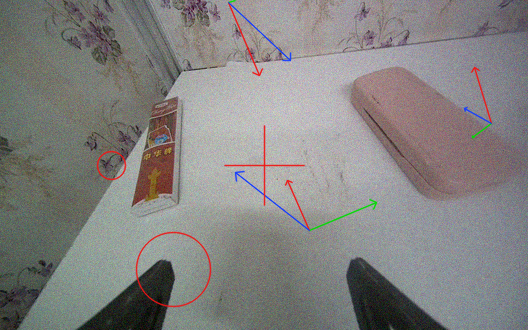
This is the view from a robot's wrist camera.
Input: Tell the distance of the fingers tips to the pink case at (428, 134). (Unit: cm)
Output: Roughly 19.4 centimetres.
